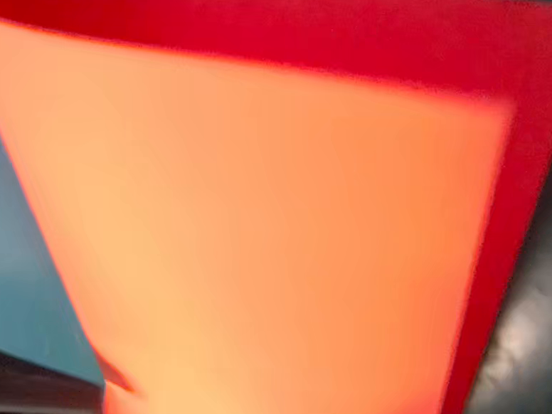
What is the distance between the surface at column 301, row 289 and the surface at column 548, row 129, measured point to point in centimetres? Digits only.

3.9

I'd like to know the distance between the surface at column 358, row 351 and the surface at column 388, row 353. Answer in centimetres. Digits only.

0.5

Tell me the distance from the viewpoint to the surface at column 226, row 155. Answer in centimetres. Digits only.

6.9

Work out how far the surface at column 358, row 351 is from the camera's viewpoint. Answer in centimetres. Digits only.

7.1

What is the depth value of the surface at column 548, row 129 in centimetres? Digits only.

4.9

Give the depth of the surface at column 301, row 289 relative to the camera. Answer in centimetres. Digits only.

7.4

